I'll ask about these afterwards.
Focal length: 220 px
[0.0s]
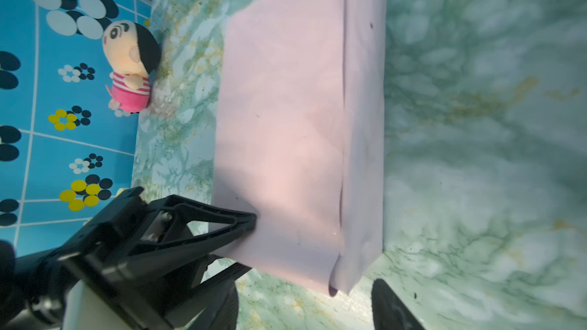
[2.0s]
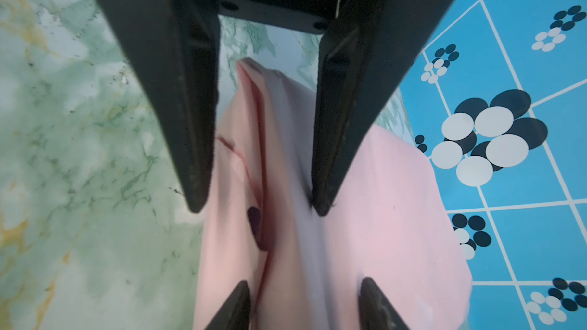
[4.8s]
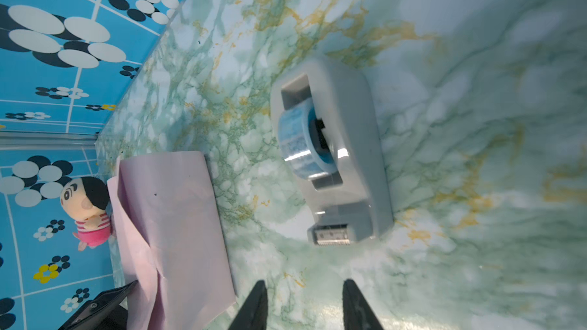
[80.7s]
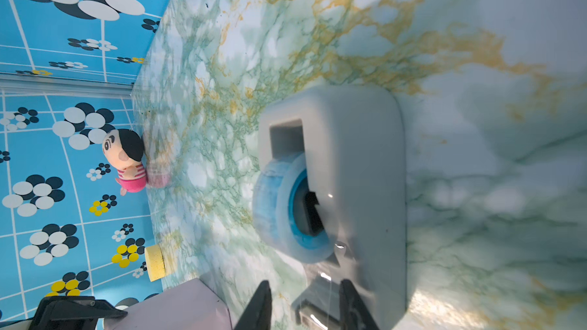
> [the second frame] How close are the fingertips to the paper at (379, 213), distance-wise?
2.6 inches
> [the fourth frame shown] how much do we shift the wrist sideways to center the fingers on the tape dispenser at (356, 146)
right: 0.8 inches
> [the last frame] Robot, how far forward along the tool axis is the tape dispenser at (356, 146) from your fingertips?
0.6 inches
